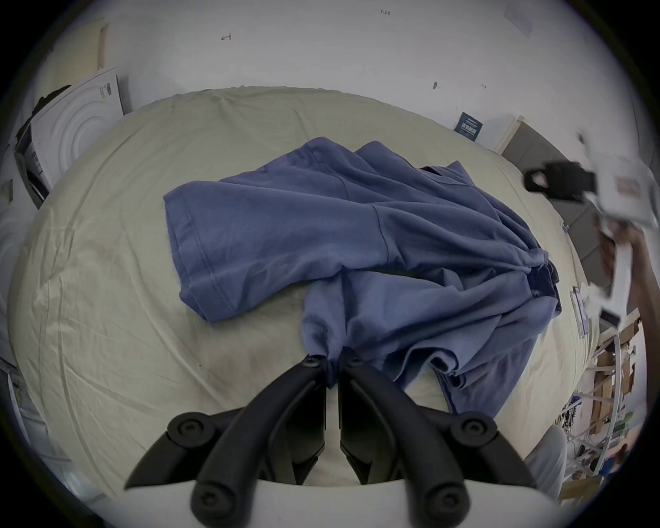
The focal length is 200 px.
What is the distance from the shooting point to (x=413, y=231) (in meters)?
0.16

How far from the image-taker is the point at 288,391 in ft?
0.21

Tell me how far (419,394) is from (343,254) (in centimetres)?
13.5

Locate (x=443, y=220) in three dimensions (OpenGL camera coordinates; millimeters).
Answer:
(114, 44, -172)

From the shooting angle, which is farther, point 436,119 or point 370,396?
point 436,119

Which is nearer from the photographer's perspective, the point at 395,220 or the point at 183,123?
the point at 395,220

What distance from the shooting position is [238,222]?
14.0 cm

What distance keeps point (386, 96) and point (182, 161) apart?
0.94 meters

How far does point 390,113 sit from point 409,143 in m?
0.28

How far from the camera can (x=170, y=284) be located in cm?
12.1

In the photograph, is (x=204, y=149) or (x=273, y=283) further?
(x=204, y=149)

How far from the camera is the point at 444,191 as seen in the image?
0.652 feet

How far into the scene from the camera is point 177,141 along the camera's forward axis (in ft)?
0.69

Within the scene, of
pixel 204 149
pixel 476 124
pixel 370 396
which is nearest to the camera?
pixel 370 396

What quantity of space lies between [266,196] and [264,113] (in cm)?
29.5

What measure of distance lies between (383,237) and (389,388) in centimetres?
12.0

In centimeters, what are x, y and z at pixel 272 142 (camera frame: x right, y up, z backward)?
(-8.0, 16.8, -22.8)

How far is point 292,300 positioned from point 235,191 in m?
0.10

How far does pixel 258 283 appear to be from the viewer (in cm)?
13.1

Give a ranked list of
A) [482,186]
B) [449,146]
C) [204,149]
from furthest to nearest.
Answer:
[449,146] → [482,186] → [204,149]

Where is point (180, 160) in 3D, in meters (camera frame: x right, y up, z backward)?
(-0.201, 0.140, -0.186)

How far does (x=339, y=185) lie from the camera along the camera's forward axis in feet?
0.61

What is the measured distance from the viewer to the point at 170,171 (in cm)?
17.3
